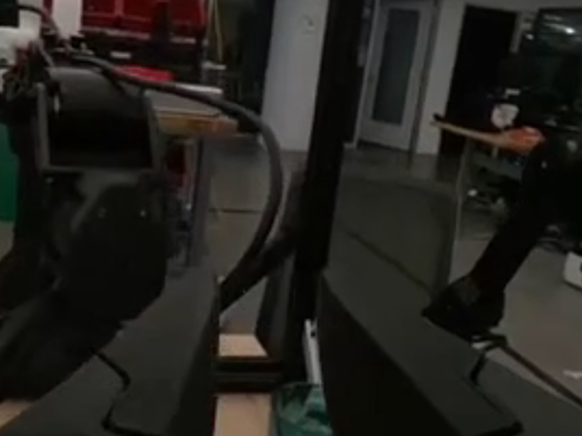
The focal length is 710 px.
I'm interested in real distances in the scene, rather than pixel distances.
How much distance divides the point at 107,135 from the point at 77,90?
0.036 metres

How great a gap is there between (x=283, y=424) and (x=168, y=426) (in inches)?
22.13

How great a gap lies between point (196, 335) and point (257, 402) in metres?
0.897

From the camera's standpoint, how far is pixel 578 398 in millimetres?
3173

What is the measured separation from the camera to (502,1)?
580.5 centimetres

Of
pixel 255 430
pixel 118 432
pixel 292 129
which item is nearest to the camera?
pixel 118 432

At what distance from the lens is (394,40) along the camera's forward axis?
5681mm

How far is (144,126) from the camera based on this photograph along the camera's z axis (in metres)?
0.472

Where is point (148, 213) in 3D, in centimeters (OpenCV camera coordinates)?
(-8.6, -0.3, 41.6)

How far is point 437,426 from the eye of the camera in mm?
68

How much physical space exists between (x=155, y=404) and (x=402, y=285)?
1930mm

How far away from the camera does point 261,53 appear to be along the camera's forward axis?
5570 mm

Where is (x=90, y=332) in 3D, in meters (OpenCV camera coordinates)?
(-0.124, 0.070, 0.424)

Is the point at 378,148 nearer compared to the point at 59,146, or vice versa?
the point at 59,146

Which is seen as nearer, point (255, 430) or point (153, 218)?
point (153, 218)

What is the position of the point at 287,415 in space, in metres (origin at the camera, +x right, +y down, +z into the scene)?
(-0.005, 0.173, 0.628)

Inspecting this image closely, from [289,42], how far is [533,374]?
3.262 m

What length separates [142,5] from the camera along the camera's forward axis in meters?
4.301

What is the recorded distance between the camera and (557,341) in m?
3.778

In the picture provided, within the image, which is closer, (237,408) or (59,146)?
(59,146)

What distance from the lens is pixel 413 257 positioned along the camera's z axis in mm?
1957

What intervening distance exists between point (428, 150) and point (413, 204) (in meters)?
3.963

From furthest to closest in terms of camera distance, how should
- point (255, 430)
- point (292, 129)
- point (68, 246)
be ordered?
point (292, 129) > point (255, 430) > point (68, 246)
